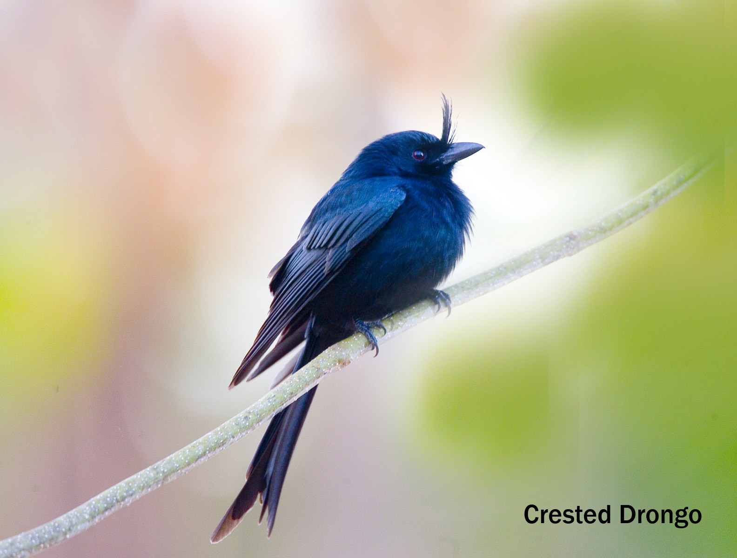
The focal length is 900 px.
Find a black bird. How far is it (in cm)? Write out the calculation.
Pixel: (354, 277)
Edges: (210, 538), (450, 107)
Size in the image = sqrt((450 - 210)^2 + (538 - 107)^2) = 493 px
Real size: about 24.0 cm
Distance from the camera = focal length * real size / size in the image = 900 * 24.0 / 493 = 43.8 cm
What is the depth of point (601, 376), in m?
0.382
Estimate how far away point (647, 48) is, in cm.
39.5
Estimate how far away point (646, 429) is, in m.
0.374
